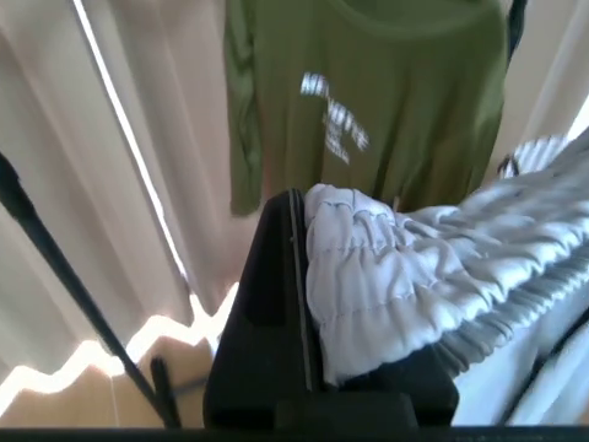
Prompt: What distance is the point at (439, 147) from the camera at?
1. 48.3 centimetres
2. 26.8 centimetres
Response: 1

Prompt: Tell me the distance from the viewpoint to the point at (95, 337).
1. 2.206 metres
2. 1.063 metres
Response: 2

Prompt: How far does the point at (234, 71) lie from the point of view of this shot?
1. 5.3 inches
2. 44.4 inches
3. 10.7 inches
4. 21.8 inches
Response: 4

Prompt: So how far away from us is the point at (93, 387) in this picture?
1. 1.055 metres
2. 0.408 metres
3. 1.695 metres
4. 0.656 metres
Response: 1

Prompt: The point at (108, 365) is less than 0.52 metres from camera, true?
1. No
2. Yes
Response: 1

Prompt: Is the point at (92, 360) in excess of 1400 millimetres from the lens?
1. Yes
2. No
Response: 2

